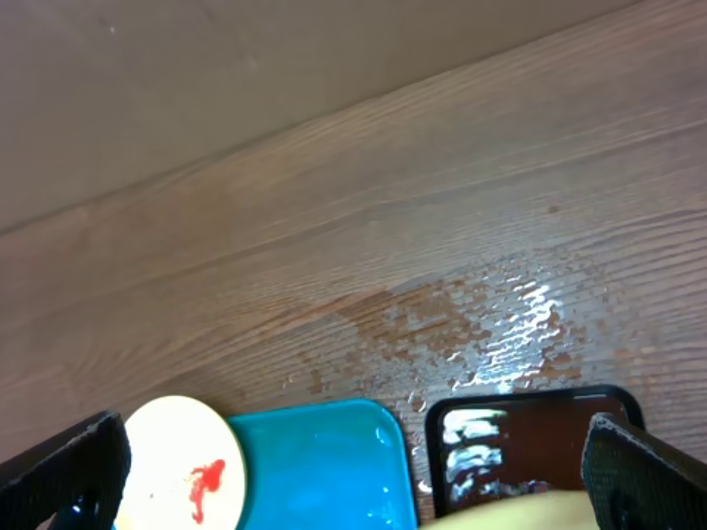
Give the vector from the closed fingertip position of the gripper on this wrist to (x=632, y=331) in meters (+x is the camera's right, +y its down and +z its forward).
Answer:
(0.266, 0.030, 0.357)

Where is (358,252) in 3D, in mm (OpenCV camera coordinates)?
(6, -15, 576)

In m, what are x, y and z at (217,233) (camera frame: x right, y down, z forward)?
(-0.188, -0.044, 0.659)

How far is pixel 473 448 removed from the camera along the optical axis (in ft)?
1.525

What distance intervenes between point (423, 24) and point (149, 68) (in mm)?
315

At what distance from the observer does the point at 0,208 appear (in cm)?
76.1

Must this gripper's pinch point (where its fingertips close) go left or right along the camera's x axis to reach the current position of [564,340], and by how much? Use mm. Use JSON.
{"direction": "right", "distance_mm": 209}

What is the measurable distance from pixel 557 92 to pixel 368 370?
0.385 m

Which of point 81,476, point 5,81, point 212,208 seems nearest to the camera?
point 81,476

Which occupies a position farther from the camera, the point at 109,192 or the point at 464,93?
the point at 109,192

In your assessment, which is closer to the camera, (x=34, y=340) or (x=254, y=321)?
(x=254, y=321)

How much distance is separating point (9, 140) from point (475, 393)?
658 millimetres

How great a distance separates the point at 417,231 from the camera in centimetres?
55.7

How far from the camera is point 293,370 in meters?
0.562

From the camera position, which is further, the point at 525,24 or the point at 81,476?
the point at 525,24

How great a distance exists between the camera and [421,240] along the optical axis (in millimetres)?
552

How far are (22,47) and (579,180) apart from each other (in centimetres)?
60.5

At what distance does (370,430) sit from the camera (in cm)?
50.8

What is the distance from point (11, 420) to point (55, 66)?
0.508 meters

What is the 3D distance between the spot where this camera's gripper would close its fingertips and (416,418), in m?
0.428

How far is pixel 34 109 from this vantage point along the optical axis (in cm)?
57.6

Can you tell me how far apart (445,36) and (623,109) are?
0.214 meters

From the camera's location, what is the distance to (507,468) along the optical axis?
0.450 meters

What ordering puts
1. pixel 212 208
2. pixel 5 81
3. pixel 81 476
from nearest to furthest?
pixel 81 476 → pixel 5 81 → pixel 212 208

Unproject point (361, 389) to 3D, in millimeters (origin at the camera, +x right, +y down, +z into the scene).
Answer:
(9, 137, 528)

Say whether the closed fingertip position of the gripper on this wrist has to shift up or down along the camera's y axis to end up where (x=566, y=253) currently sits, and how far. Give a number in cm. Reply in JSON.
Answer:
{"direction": "up", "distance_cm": 4.6}

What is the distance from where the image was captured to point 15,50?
1.629 ft
